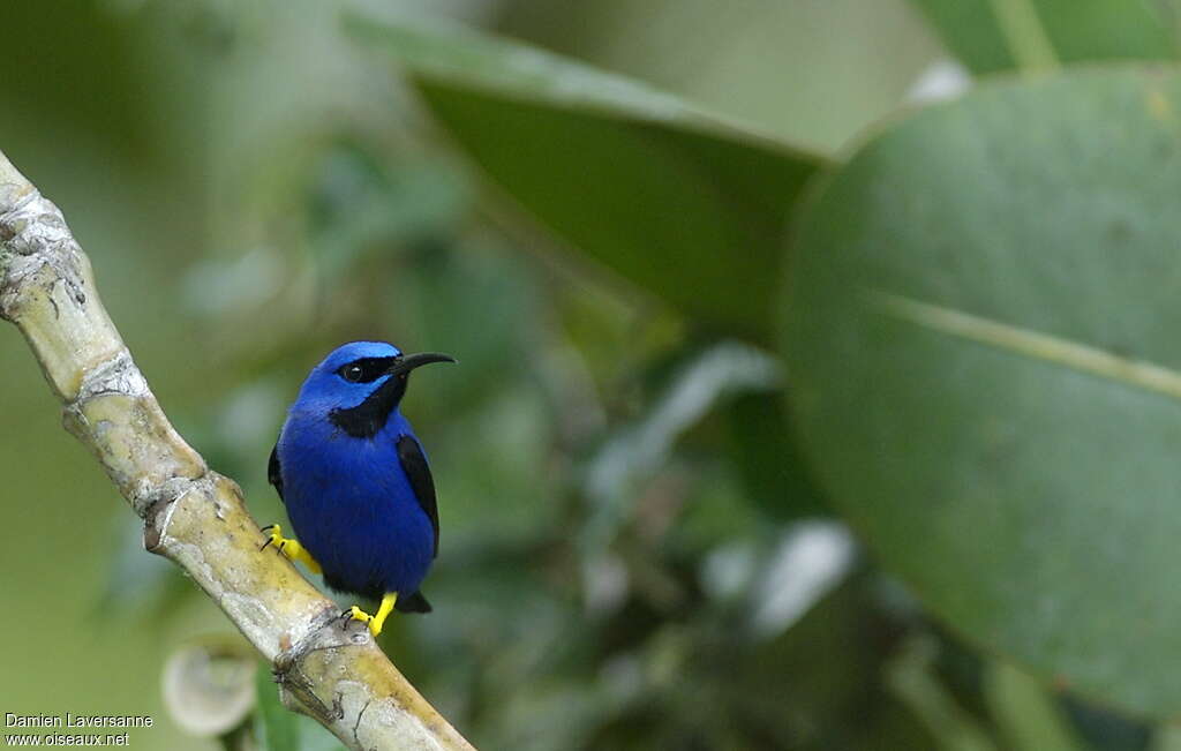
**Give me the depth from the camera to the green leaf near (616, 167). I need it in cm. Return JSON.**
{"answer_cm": 63.2}

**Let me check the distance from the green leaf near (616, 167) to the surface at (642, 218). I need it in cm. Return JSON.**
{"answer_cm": 2.2}

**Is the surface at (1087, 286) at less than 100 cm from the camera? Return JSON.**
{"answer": true}

